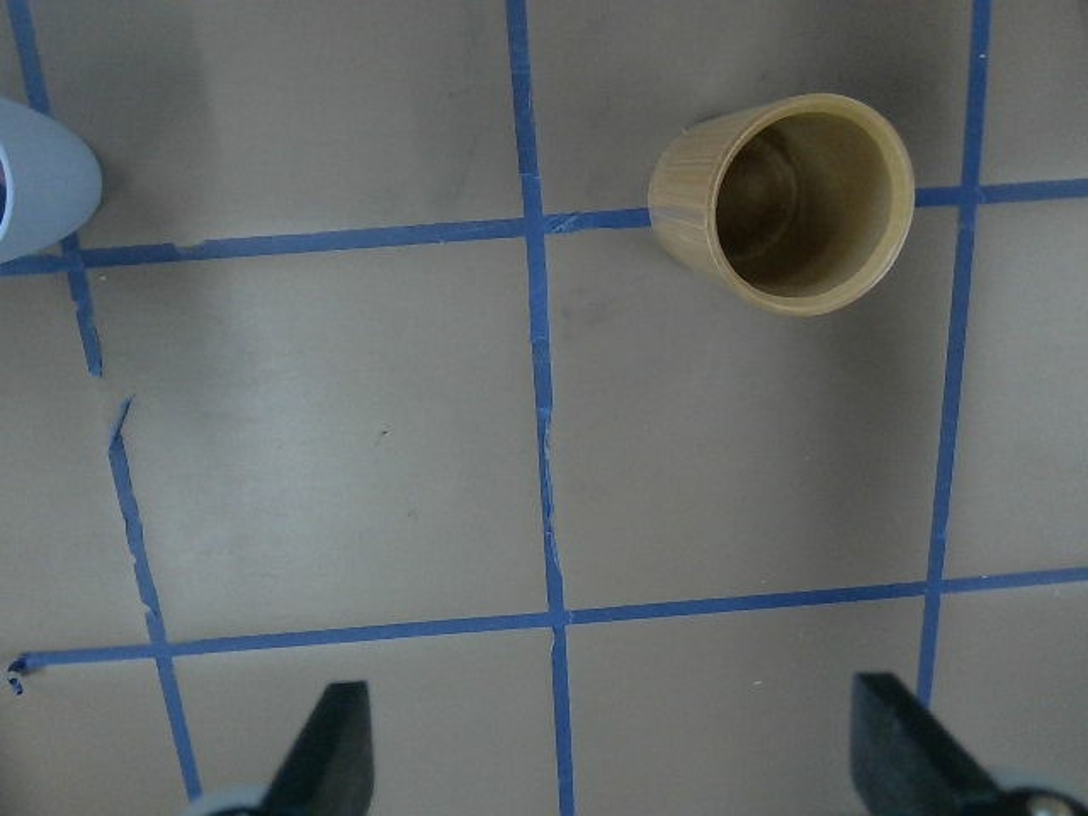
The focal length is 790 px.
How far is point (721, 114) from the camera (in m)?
0.410
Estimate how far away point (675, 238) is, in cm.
37.2
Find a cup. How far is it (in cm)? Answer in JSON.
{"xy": [784, 199], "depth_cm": 40.9}
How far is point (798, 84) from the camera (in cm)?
40.8
